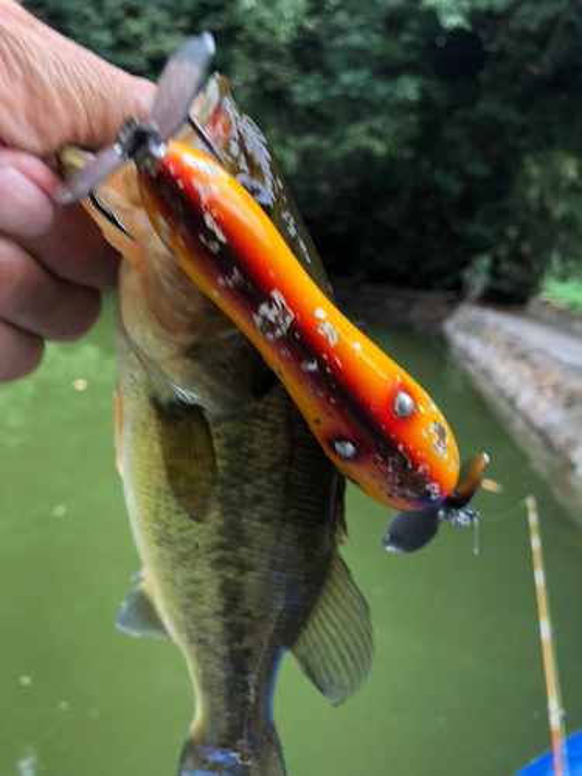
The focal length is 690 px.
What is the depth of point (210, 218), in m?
0.141
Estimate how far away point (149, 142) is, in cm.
13.8
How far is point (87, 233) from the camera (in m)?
0.220
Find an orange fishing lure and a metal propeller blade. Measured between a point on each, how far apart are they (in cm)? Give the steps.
Orange fishing lure: pixel (289, 318), depth ≈ 14.7 cm
Metal propeller blade: pixel (159, 121), depth ≈ 13.9 cm
Offset in the image plane ≈ 4.7 cm
Depth offset = 14.7 − 13.9 = 0.8 cm
Total distance = √(offset in the image plane² + depth offset²) = √(4.7² + 0.8²) = 4.8 cm
